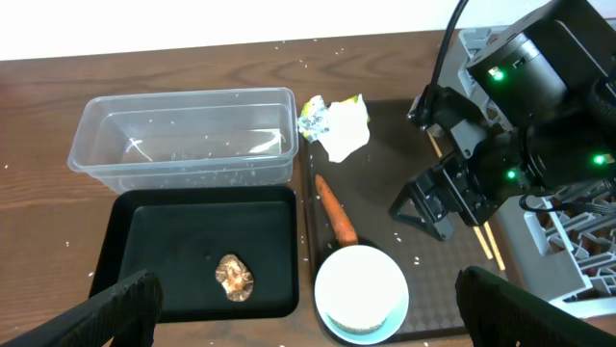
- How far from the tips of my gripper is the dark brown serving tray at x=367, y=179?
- About 0.442 m.
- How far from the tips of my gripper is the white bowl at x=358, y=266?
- About 0.354 m.
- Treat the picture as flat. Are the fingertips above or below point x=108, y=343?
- Above.
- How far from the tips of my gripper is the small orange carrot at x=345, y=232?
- About 0.368 m.
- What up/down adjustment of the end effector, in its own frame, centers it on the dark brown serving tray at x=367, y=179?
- Down: 0.168 m.
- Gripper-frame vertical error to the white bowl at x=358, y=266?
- Down: 0.231 m.
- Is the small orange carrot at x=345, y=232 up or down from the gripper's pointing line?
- Down.
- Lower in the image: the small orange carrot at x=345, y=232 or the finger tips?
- The finger tips.
